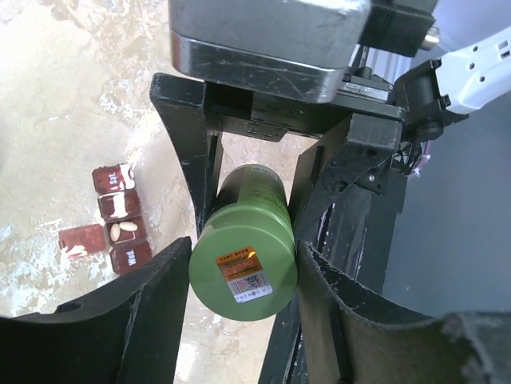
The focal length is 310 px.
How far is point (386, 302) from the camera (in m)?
0.078
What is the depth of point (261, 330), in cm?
38.3
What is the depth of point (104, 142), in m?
0.354
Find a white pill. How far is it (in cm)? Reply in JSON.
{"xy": [116, 228], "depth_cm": 32.6}
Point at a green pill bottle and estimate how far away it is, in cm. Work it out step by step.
Location: (242, 262)
Opposite edges: (195, 247), (293, 238)
Size in pixels = √((293 − 195)² + (247 − 238)²) = 98 px
True size ≈ 4.4 cm
Distance from the camera = focal length × true size ÷ size in pixels = 310 × 4.4 ÷ 98 = 13.9 cm
